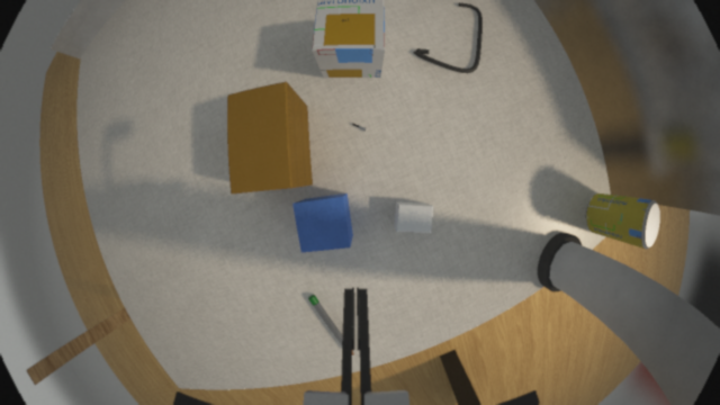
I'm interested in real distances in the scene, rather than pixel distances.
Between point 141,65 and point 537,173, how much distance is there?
2.174ft

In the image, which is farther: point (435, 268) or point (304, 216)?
point (435, 268)

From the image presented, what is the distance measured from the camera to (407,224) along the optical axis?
0.250 meters

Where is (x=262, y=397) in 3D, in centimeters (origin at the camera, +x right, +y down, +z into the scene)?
(-77.8, 156.0, 138.7)

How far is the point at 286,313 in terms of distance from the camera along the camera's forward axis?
0.958 feet

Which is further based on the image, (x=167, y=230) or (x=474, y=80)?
(x=167, y=230)

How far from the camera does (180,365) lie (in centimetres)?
31.8

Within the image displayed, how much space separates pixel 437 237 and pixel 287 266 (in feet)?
0.607

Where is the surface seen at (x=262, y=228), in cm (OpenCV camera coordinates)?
(-11.9, 3.2, 28.0)

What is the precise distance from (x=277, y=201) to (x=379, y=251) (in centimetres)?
13.4

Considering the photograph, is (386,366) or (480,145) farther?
(386,366)

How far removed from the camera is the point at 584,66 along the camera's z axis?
30.2cm

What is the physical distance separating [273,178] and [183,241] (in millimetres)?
222

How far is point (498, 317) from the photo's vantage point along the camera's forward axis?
4.123ft

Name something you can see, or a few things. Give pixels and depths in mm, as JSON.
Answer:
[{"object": "block", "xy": [413, 217], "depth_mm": 249}, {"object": "pencil", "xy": [326, 318], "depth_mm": 280}, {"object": "box", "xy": [350, 38], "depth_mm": 187}, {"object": "can", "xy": [621, 218], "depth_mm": 189}]

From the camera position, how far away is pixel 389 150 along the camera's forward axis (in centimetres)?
26.6

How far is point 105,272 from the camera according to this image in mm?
1335

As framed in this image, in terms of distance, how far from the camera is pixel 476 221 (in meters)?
0.272
